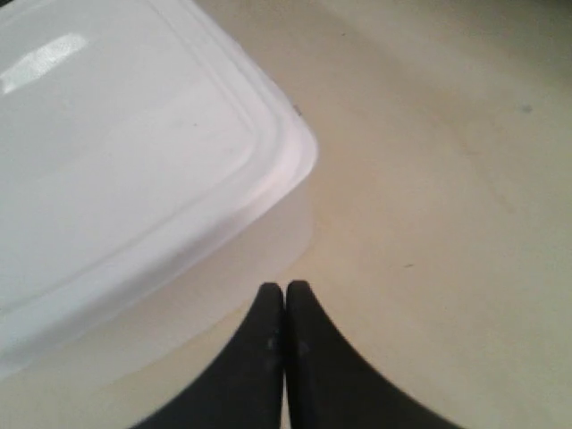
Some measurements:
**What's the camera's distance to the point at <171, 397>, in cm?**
About 15.8 centimeters from the camera.

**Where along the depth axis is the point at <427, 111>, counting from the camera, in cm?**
About 20.5 centimeters from the camera.

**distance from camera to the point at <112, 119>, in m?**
The camera is 0.249 meters from the point at <112, 119>.

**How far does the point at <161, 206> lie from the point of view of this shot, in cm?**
The point at <161, 206> sits about 20.7 centimeters away.

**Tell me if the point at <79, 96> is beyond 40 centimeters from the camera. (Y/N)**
N

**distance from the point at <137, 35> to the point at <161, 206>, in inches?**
Roughly 5.5 inches in a straight line.

